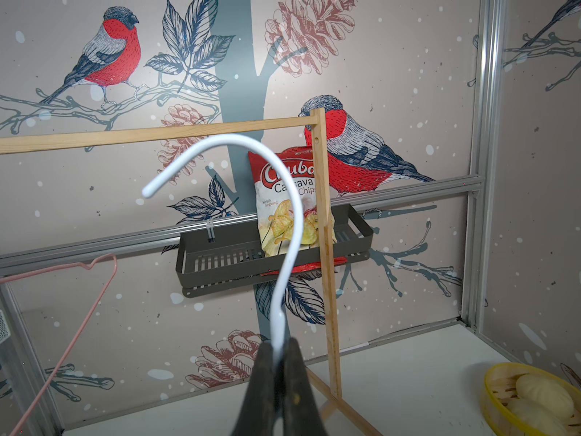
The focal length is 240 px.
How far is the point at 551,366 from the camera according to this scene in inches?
25.86

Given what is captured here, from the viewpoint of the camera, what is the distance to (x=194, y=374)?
2.177 ft

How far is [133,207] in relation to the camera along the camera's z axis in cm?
54.0

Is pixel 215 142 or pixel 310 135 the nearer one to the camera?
pixel 215 142

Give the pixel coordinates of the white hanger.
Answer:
(296, 210)

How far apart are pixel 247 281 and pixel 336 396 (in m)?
0.336

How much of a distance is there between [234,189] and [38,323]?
544 millimetres

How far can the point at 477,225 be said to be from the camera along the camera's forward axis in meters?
0.746

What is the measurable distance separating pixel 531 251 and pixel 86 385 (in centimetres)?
115.4

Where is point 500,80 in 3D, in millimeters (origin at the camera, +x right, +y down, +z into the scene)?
(514, -318, 641)

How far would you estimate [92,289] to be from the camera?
551mm

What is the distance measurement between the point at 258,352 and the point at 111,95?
0.609 metres

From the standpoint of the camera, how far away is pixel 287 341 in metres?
0.087

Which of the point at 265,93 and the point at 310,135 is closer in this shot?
the point at 265,93

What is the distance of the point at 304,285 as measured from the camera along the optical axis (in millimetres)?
723

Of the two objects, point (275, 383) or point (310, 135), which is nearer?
point (275, 383)

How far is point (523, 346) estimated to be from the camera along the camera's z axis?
708 millimetres

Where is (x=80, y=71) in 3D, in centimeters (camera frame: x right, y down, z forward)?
(-42.4, -27.7, 45.5)
